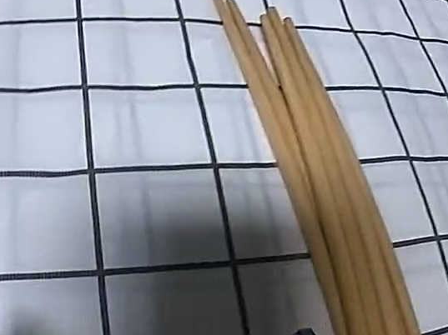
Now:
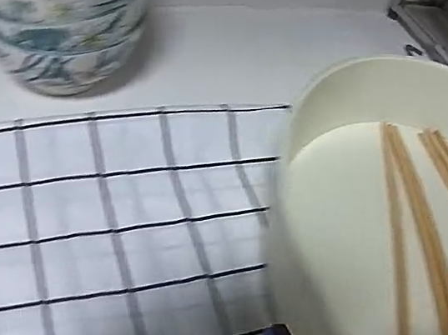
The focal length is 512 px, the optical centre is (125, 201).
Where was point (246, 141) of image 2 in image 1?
out of view
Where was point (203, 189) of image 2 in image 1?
out of view
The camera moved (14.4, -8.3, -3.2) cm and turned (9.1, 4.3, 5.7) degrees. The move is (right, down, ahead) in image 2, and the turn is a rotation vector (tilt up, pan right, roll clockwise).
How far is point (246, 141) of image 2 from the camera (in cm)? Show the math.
Match in image 1: out of view, so can't triangulate
Estimated depth ~ 34.1 cm
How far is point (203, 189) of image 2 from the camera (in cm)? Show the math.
Match in image 1: out of view, so can't triangulate
Estimated depth ~ 32.2 cm
